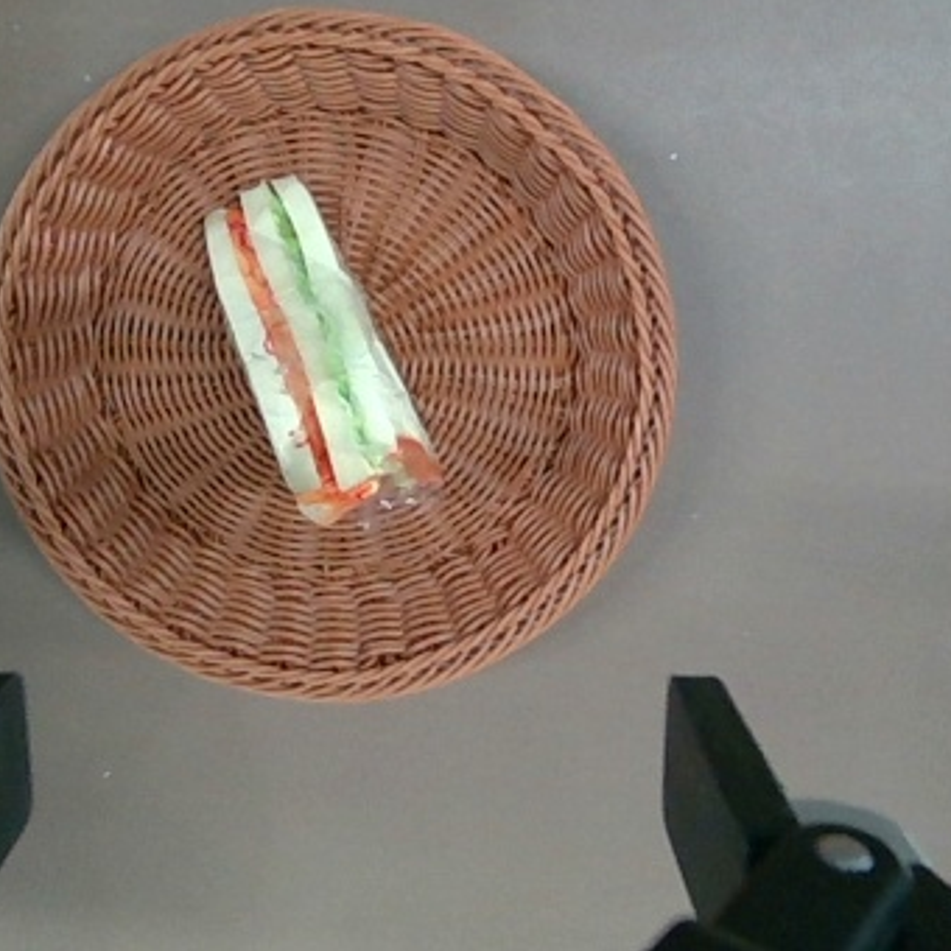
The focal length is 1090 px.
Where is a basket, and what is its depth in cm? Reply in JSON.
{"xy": [513, 194], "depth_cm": 47.8}
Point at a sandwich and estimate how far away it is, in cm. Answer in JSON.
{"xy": [311, 362], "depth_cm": 40.7}
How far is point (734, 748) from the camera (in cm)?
12.4
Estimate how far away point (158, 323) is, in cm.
49.1
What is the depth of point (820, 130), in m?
0.484
